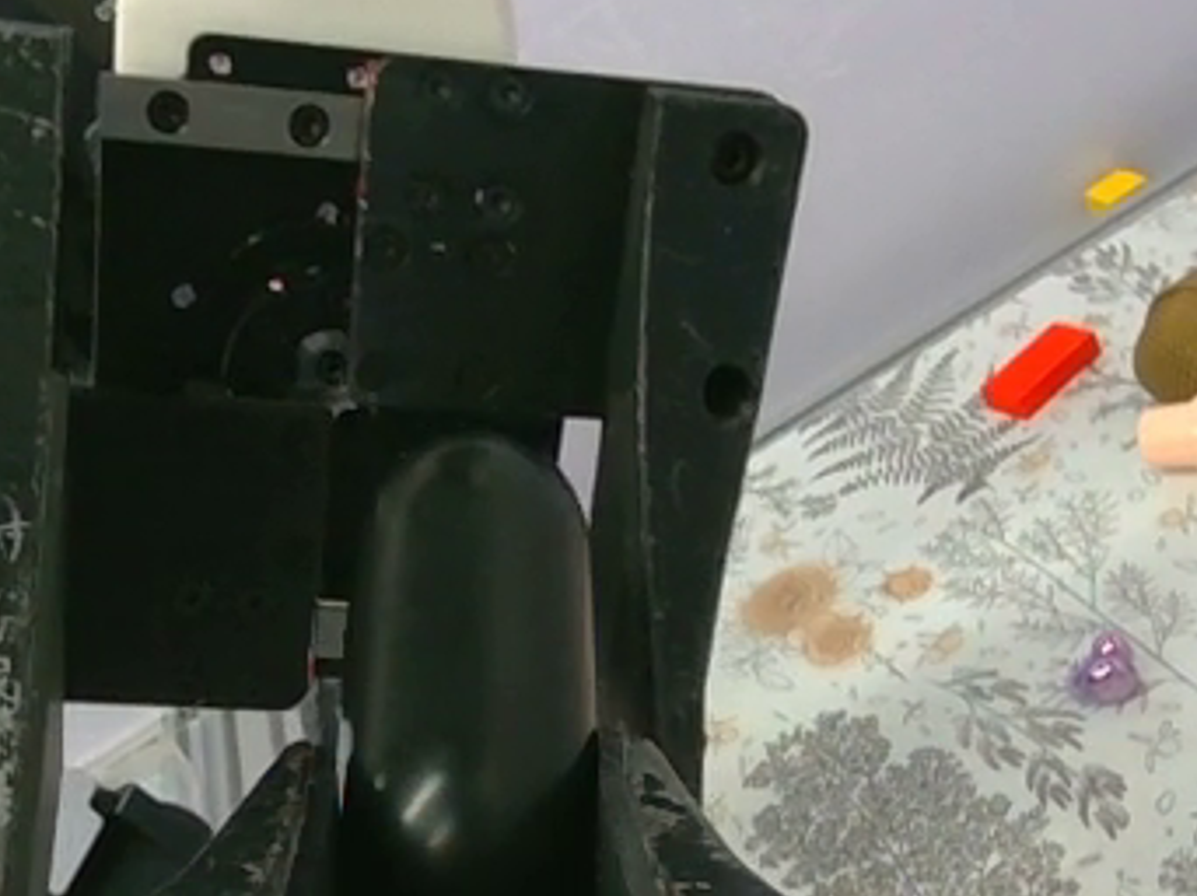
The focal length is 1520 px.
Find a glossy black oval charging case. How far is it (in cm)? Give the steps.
Position in the image: (467, 698)
Opposite edges: (353, 744), (591, 749)
Size in the image = sqrt((591 - 353)**2 + (749 - 744)**2) = 238 px
Actual size ~ 2.1 cm
Distance from the camera = focal length * actual size / size in the image = 1520 * 2.1 / 238 = 13.4 cm
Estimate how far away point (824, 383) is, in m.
0.807
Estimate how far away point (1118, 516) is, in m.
0.605
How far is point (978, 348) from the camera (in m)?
0.739
